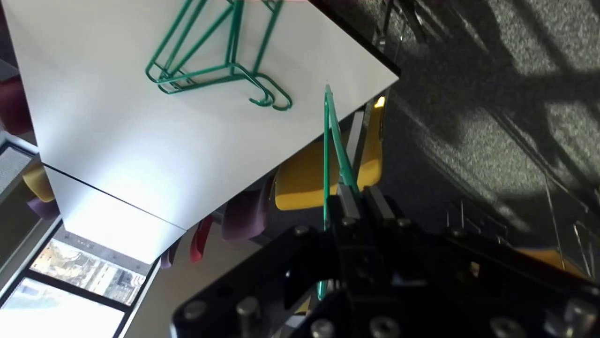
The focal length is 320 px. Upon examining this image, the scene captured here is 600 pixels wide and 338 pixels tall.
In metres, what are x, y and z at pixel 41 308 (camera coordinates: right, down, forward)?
(-2.269, 1.248, 2.874)

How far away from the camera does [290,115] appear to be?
76.3 centimetres

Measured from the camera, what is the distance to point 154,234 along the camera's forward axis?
6.564 ft

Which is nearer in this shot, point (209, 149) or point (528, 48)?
point (209, 149)

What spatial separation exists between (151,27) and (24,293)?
10.946 ft

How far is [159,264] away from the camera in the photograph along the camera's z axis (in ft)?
10.755

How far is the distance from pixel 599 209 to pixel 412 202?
98.2 cm

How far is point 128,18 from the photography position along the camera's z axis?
2.174ft

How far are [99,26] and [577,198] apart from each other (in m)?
2.296

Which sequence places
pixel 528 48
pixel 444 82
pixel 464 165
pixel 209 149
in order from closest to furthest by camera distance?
pixel 209 149 < pixel 528 48 < pixel 444 82 < pixel 464 165

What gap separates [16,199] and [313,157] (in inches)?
116.15

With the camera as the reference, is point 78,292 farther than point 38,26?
Yes

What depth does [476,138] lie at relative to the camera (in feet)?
5.344

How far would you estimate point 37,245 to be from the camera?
2.883 meters

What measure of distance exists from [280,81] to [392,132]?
3.986 ft

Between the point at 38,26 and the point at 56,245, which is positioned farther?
the point at 56,245

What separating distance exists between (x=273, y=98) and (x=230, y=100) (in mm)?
122

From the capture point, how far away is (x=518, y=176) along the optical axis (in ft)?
5.777

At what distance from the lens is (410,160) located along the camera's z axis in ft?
6.246

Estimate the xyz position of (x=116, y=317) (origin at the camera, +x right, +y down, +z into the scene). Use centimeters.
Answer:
(-173.9, 144.9, 313.4)

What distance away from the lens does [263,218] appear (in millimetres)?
1333

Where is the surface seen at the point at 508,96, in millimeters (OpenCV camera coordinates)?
(923, -313, 1387)

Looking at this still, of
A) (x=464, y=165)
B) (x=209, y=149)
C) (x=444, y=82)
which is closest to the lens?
(x=209, y=149)
